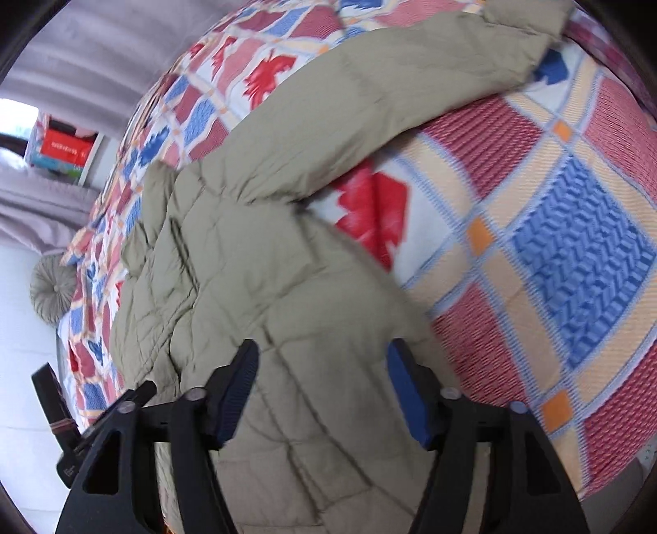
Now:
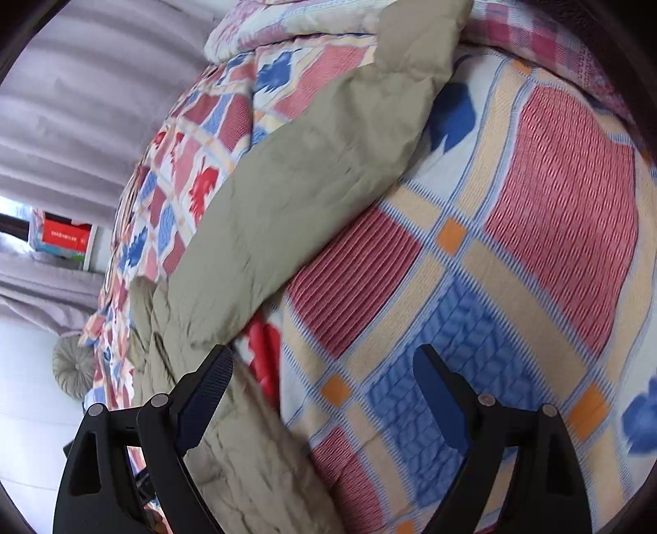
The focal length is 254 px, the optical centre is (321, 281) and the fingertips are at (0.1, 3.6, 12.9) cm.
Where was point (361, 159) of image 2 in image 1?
[490, 62]
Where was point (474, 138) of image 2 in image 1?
[568, 83]
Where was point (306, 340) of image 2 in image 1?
[455, 172]
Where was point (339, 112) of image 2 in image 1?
[462, 30]
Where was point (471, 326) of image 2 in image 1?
[589, 190]
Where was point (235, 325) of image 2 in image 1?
[342, 164]
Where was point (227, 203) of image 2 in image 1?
[335, 64]
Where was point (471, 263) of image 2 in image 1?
[580, 152]
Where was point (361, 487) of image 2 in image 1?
[496, 364]
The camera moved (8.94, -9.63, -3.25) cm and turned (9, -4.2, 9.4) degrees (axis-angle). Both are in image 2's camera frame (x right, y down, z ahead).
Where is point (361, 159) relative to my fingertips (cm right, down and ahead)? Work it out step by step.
Match in image 1: (490, 62)
Lens distortion: too large to triangulate
Estimated depth ~ 16.1 cm
Right of the camera ~ 2.7 cm
Down from the camera ~ -8.5 cm
Offset = (right, down, depth) - fingertips = (2.7, -8.5, 16.1) - (0.1, 3.6, 12.9) = (2.6, -12.1, 3.2) cm
Is that point where the fingertips would close? no
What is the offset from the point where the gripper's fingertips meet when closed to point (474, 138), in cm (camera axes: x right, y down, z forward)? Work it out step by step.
Match in image 1: (568, 83)
Lens distortion: too large to triangulate
Estimated depth ~ 12.3 cm
Right of the camera ~ 9.9 cm
Down from the camera ~ -9.3 cm
Offset = (right, down, depth) - fingertips = (9.9, -9.3, 12.3) - (0.1, 3.6, 12.9) = (9.8, -12.9, -0.6) cm
Is that point where the fingertips would close? no
